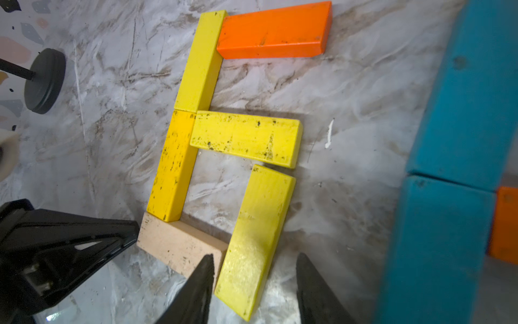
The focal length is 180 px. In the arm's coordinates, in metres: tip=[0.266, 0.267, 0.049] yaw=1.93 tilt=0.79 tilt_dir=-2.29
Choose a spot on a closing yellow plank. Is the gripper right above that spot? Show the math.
Closing yellow plank: pixel (258, 233)
Where the gripper would land: (270, 254)
Error right in the image ≈ -0.009 m
Error up in the image ≈ 0.011 m
Image right, in the arm's axes = (cos(yaw), sin(yaw)) = (cos(1.93), sin(1.93)) = (-0.352, 0.936)
Image up, in the arm's axes = (-sin(yaw), cos(yaw)) = (-0.936, -0.352)
Move = error right × image right + error up × image up = -0.009 × (-0.352, 0.936) + 0.011 × (-0.936, -0.352) = (-0.007, -0.012) m
Target = tip + move = (0.266, 0.267) + (-0.007, -0.012) = (0.259, 0.255) m
Length of the move = √((-0.007)² + (-0.012)²) = 0.014 m
Lined up (within 0.02 m)? 0.014 < 0.02, so yes
